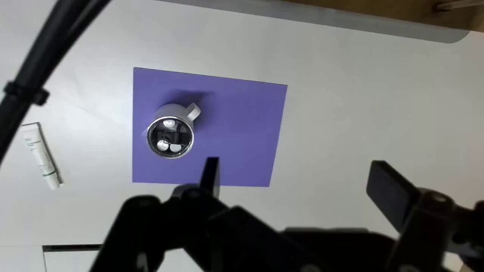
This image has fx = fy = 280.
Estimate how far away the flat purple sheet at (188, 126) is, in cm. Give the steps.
True size ~ 32.7 cm
Edge pixels: (132, 125), (280, 130)
Size in pixels = sqrt((280 - 132)**2 + (130 - 125)**2) = 148 px
Depth = focal length * true size / size in pixels = 280 * 32.7 / 148 = 61.9 cm
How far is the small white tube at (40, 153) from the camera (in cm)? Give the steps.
True size ~ 14.4 cm
Edge pixels: (29, 123), (54, 188)
Size in pixels = sqrt((54 - 29)**2 + (188 - 123)**2) = 70 px
Depth = focal length * true size / size in pixels = 280 * 14.4 / 70 = 57.6 cm
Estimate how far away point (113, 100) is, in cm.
56.3
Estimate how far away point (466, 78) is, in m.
0.69
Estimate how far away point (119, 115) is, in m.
0.58
